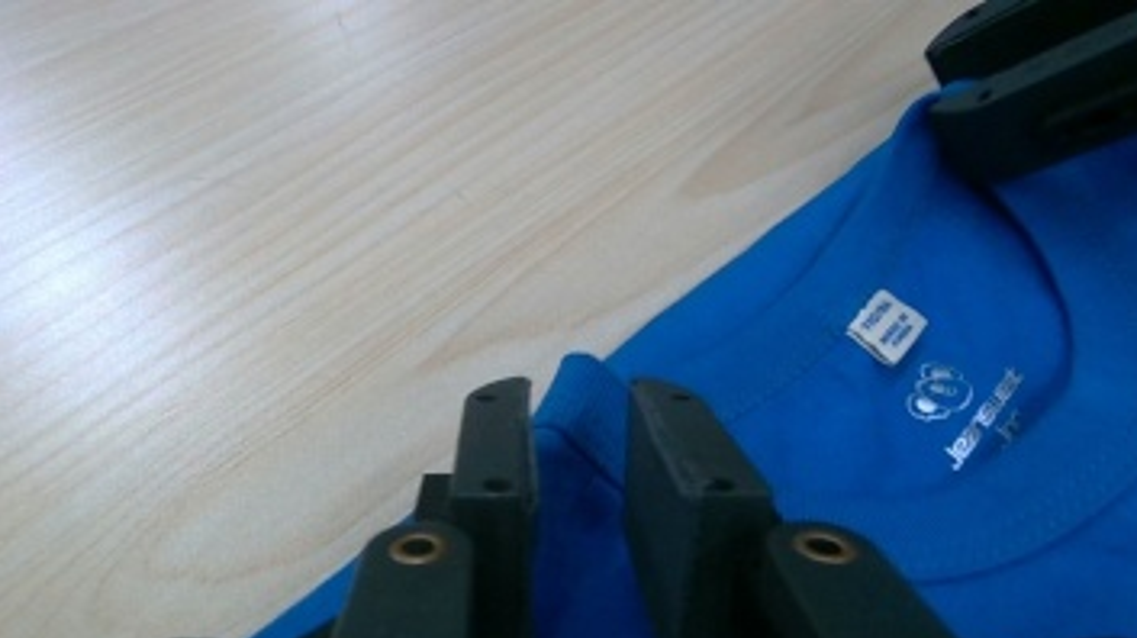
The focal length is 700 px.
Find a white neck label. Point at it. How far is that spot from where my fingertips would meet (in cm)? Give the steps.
Where the fingertips would meet: pixel (581, 433), depth ≈ 11.4 cm
White neck label: pixel (884, 323), depth ≈ 14.4 cm
Forward = object depth - fingertip depth = 14.4 - 11.4 = 3.0 cm
Right of the fingertips ≈ 6.5 cm
Down from the fingertips ≈ -2.1 cm
Total distance = sqrt(forward^2 + right^2 + down^2) = sqrt(3.0^2 + 6.5^2 + (-2.1)^2) = 7.5 cm
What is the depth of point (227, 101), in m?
0.234
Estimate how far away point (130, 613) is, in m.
0.133
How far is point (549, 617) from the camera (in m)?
0.101
